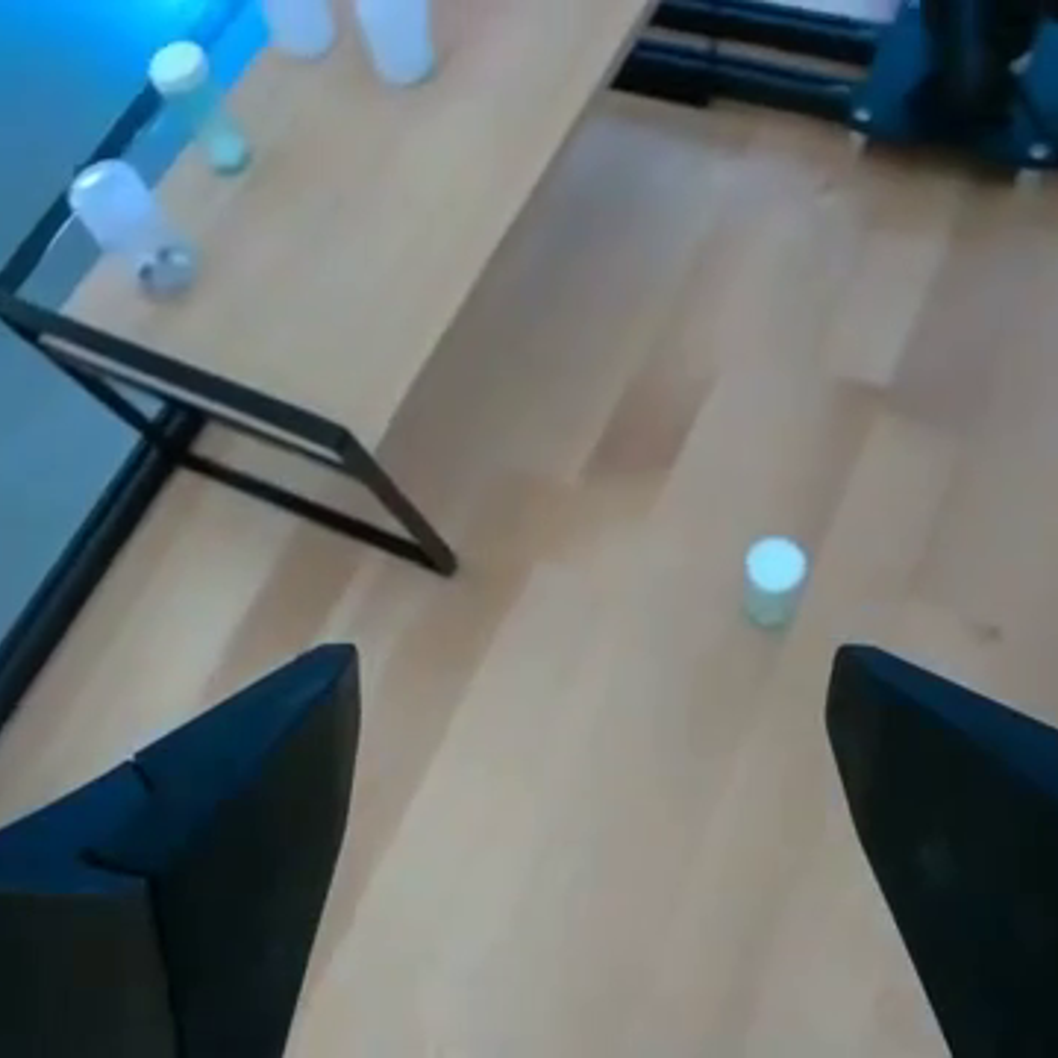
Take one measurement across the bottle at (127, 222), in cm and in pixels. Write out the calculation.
True size ≈ 7.0 cm
Edges: (86, 167), (179, 292)
Size in pixels = sqrt((179 - 86)^2 + (292 - 167)^2) = 156 px
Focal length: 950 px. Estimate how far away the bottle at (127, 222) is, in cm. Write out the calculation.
Depth = focal length * true size / size in pixels = 950 * 7.0 / 156 = 42.6 cm
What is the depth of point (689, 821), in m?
0.463
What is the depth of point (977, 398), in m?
0.530
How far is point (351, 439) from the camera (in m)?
0.382
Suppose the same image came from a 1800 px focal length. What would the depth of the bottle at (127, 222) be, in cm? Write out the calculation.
Depth = focal length * true size / size in pixels = 1800 * 7.0 / 156 = 80.8 cm
